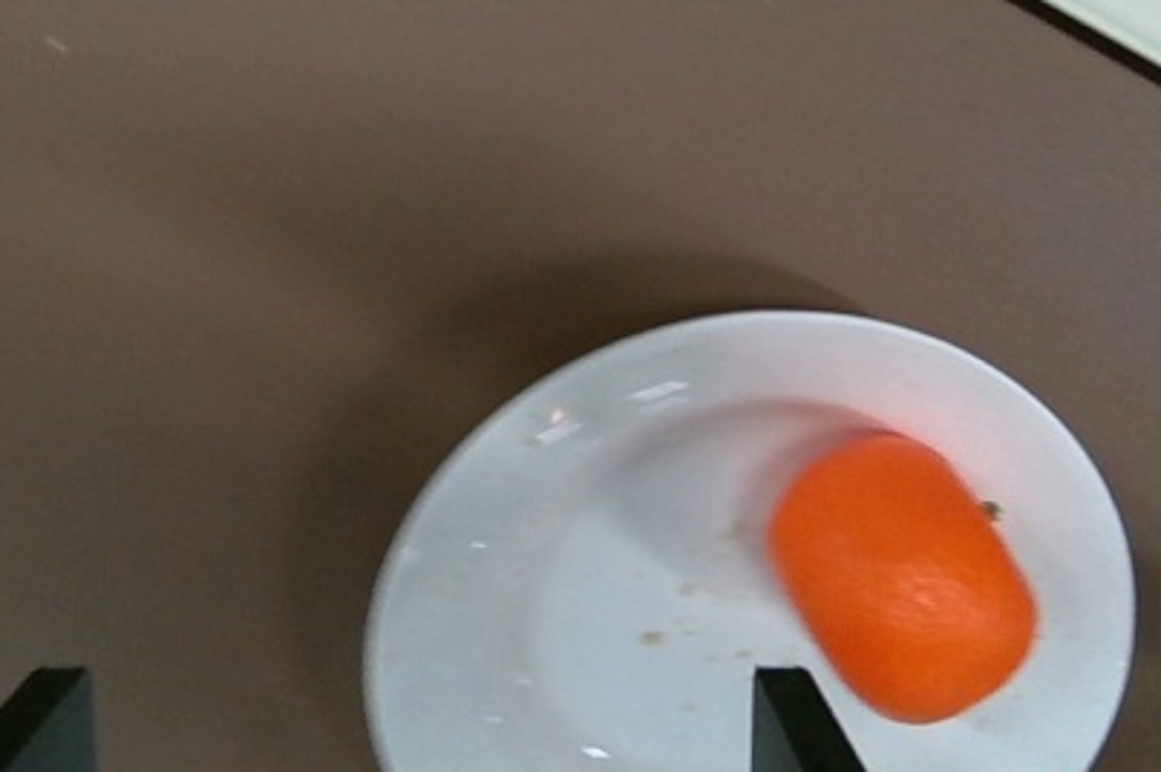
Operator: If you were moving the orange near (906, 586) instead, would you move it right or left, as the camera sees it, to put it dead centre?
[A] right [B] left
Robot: B
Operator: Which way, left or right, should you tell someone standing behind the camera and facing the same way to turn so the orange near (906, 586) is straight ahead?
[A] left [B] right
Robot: B
